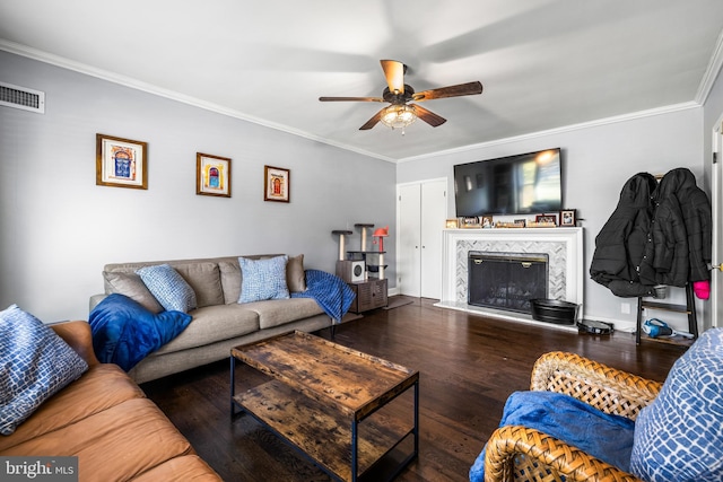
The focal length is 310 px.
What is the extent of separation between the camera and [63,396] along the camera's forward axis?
4.37 feet

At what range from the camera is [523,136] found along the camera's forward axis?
14.4ft

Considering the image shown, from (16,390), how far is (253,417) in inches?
41.1

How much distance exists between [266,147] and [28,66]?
2.05 meters

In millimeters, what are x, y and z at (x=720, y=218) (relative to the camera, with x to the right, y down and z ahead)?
(3064, -193, 2674)

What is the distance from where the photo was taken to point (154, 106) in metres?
3.05

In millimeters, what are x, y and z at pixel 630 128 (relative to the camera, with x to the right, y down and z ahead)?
(3149, -1320, 3658)

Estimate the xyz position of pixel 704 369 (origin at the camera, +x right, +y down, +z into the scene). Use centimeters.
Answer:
(83, 31, 76)

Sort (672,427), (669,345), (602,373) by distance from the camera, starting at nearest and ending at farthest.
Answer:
(672,427) → (602,373) → (669,345)

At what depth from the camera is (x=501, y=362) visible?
2773mm

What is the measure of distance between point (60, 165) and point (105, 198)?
0.38 meters

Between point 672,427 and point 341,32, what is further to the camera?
point 341,32

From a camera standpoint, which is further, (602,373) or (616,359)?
(616,359)

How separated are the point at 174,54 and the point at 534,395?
3.26m

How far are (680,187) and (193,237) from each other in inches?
193

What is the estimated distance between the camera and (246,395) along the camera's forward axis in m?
2.05

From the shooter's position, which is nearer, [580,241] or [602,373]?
[602,373]

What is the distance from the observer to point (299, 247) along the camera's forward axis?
4.31m

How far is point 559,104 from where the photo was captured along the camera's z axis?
3.36 m

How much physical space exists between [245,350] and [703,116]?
192 inches

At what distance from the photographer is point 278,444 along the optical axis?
1712 mm

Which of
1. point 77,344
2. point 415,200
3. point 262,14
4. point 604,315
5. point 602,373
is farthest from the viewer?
point 415,200

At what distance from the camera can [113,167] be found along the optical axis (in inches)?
111
